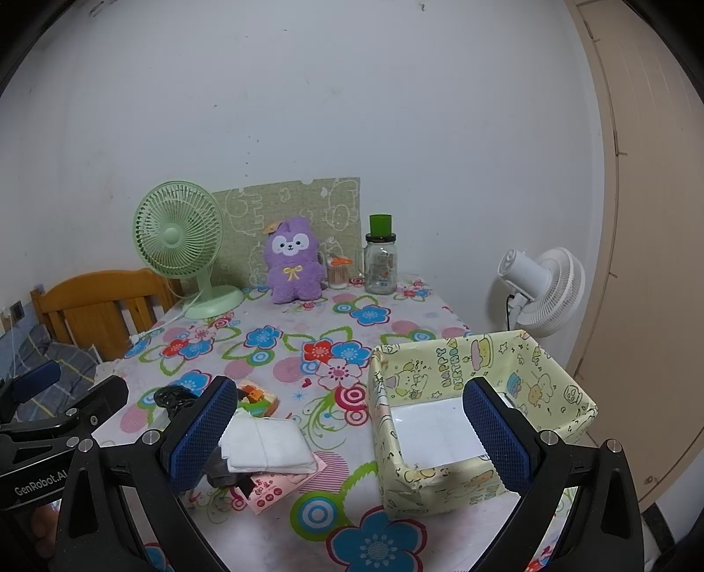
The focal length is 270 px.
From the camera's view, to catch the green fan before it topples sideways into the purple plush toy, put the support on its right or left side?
Right.
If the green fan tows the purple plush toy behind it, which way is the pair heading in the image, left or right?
Left.
